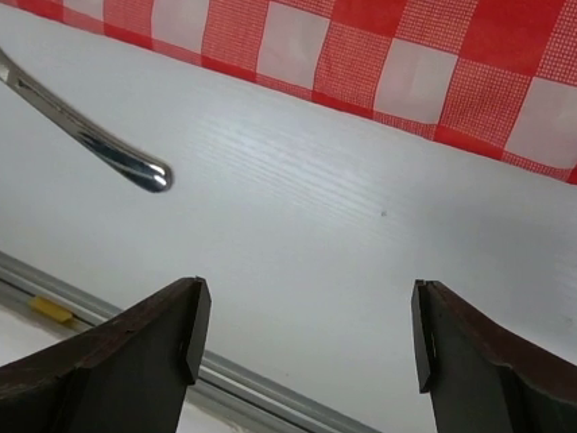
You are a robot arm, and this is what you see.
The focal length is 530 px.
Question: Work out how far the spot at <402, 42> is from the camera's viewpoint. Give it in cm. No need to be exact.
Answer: approximately 21 cm

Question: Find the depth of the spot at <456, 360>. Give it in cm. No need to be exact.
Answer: approximately 11 cm

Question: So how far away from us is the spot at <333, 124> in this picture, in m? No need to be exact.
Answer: approximately 0.25 m

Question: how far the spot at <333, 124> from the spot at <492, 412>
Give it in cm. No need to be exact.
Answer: approximately 18 cm

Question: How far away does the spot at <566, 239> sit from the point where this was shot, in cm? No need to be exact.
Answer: approximately 22 cm

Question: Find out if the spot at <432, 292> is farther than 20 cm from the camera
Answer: no

